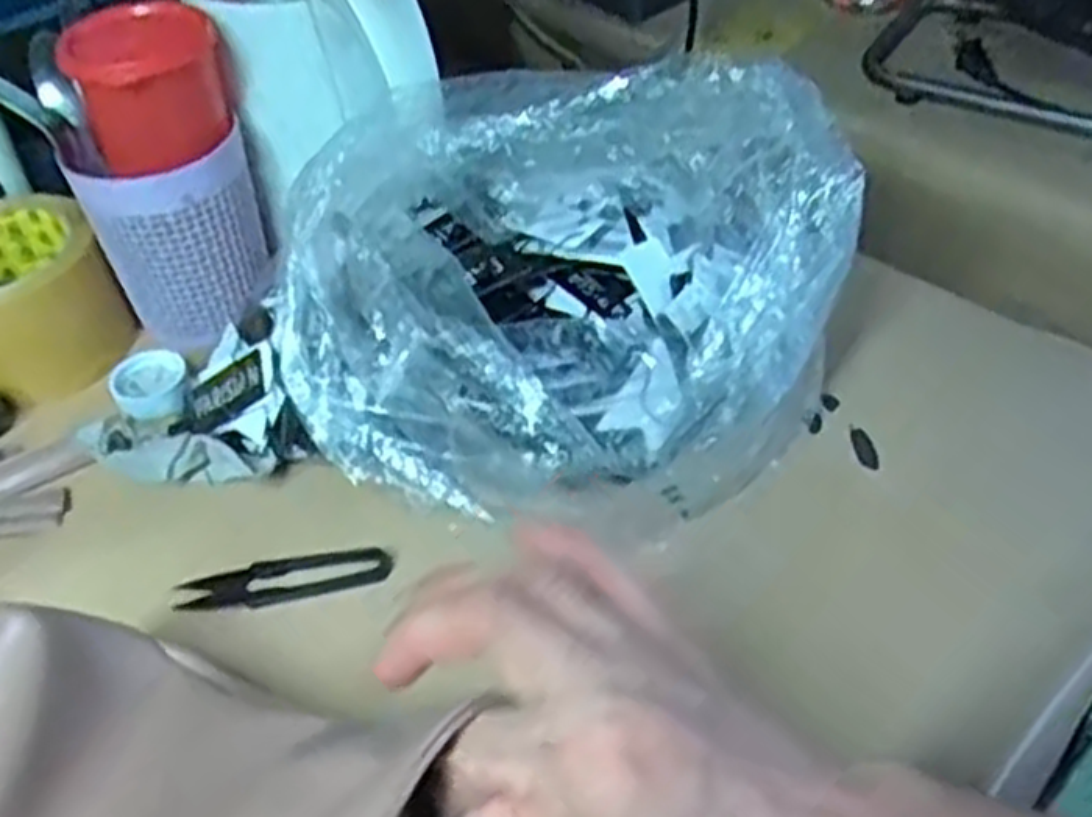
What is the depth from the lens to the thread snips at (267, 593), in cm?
51.3
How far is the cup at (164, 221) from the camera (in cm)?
62.0
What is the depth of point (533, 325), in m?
0.448
